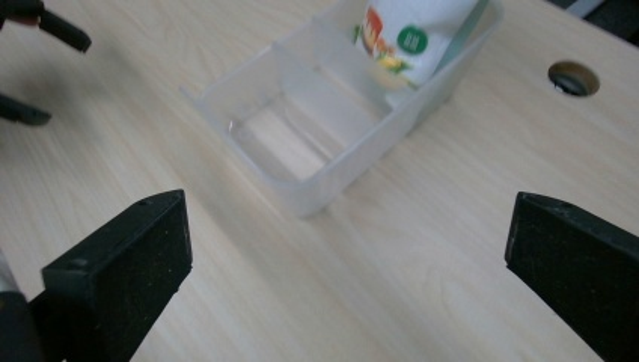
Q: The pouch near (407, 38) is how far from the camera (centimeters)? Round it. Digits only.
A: 26
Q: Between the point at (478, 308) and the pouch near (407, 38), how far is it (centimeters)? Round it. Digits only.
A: 22
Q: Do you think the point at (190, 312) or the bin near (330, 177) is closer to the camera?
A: bin near (330, 177)
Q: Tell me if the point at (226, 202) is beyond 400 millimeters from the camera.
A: nope
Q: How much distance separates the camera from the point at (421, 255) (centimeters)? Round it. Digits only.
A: 26
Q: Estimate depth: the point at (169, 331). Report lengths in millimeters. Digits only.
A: 248
